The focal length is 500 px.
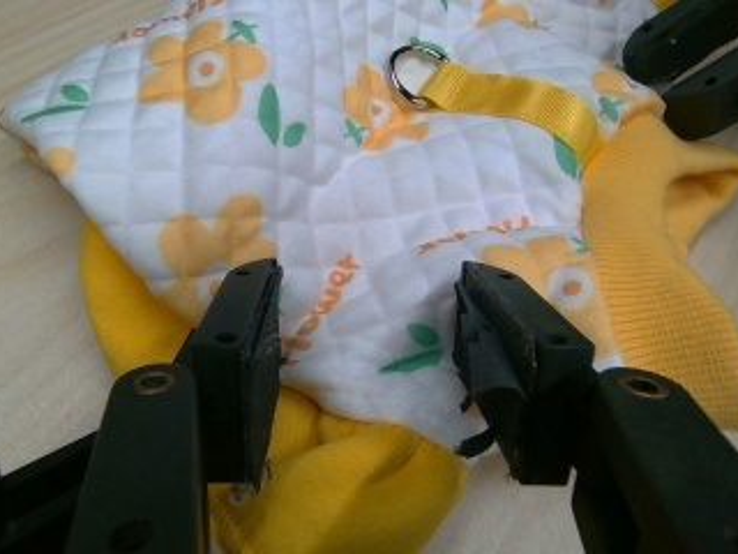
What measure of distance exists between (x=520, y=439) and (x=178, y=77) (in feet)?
0.32

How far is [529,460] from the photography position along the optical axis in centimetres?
7.6

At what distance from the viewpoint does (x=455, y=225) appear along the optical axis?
106 mm

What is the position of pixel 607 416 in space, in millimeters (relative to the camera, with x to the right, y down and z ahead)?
(30, 18, 66)

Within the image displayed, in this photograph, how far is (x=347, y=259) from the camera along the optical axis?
102 mm

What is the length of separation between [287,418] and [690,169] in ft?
0.46

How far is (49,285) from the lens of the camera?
0.370 feet

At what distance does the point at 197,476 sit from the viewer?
5.1cm

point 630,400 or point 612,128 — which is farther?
point 612,128

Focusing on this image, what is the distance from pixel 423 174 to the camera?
0.369 ft

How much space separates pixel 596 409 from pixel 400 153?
7.1 cm

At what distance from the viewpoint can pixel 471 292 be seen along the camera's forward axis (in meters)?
0.09

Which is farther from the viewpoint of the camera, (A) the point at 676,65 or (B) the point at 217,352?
(A) the point at 676,65

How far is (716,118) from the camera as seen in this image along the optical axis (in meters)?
0.16

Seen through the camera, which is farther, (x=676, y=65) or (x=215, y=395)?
(x=676, y=65)

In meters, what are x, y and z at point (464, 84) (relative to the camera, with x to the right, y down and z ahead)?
(0.026, -0.053, 0.139)

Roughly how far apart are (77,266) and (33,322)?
0.02 metres
